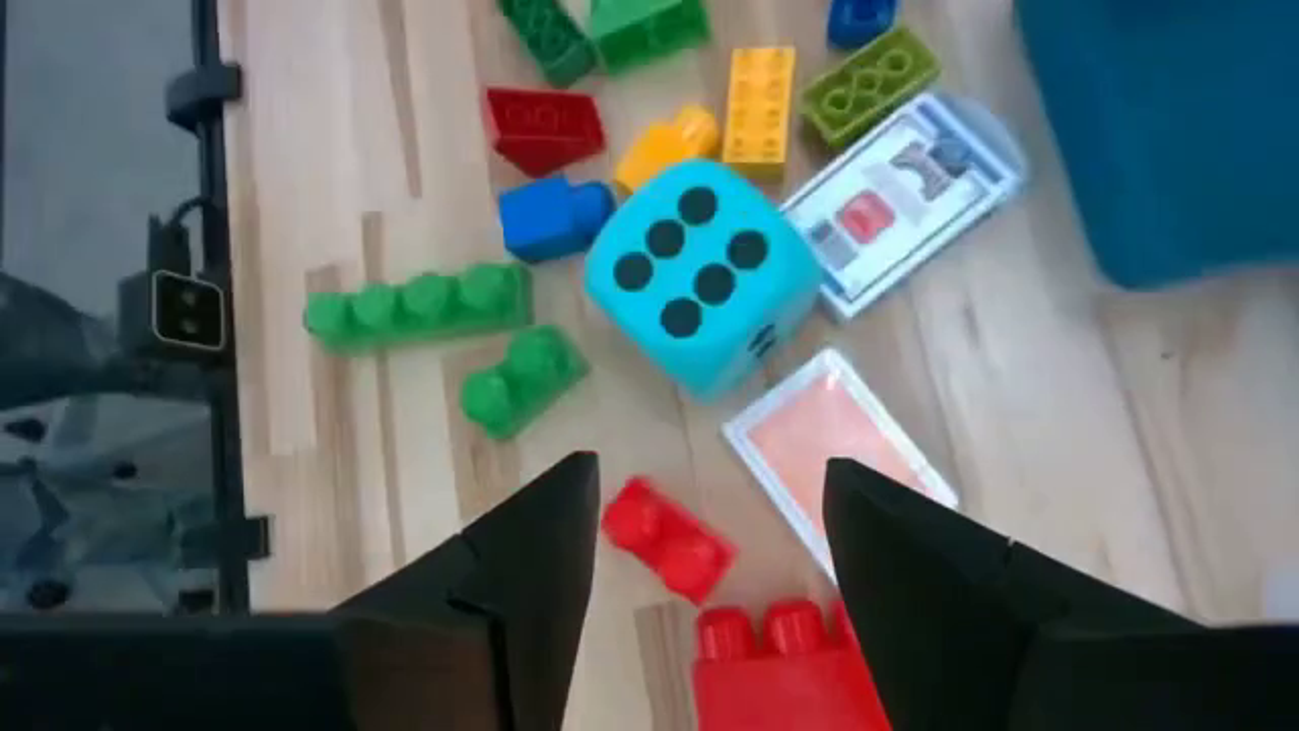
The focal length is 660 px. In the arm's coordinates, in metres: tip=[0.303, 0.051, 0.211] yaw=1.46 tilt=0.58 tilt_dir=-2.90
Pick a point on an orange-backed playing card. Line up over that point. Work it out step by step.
Orange-backed playing card: at (843, 435)
Going straight down, the gripper lands at: (775, 486)
Offset right in the picture ≈ 0.033 m
Offset up in the picture ≈ 0.024 m
Picture right, in the arm's axes = (cos(yaw), sin(yaw)) = (cos(1.46), sin(1.46)) = (0.111, 0.994)
Picture up, in the arm's axes = (-sin(yaw), cos(yaw)) = (-0.994, 0.111)
Move = offset right × picture right + offset up × picture up = 0.033 × (0.111, 0.994) + 0.024 × (-0.994, 0.111) = (-0.020, 0.035) m
New position = tip + move = (0.303, 0.051) + (-0.020, 0.035) = (0.283, 0.086) m
Distance to move = √((-0.020)² + 0.035²) = 0.040 m
Lined up before moving (within 0.02 m)? 0.040 ≥ 0.02, so no
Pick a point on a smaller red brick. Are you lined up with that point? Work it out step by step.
Smaller red brick: at (666, 539)
Going straight down, the gripper lands at: (775, 486)
Offset right in the picture ≈ -0.051 m
Offset up in the picture ≈ -0.025 m
Picture right, in the arm's axes = (cos(yaw), sin(yaw)) = (cos(1.46), sin(1.46)) = (0.111, 0.994)
Picture up, in the arm's axes = (-sin(yaw), cos(yaw)) = (-0.994, 0.111)
Move = offset right × picture right + offset up × picture up = -0.051 × (0.111, 0.994) + (-0.025) × (-0.994, 0.111) = (0.019, -0.053) m
New position = tip + move = (0.303, 0.051) + (0.019, -0.053) = (0.322, -0.002) m
Distance to move = √(0.019² + (-0.053)²) = 0.056 m
Lined up (within 0.02 m)? 0.056 ≥ 0.02, so no
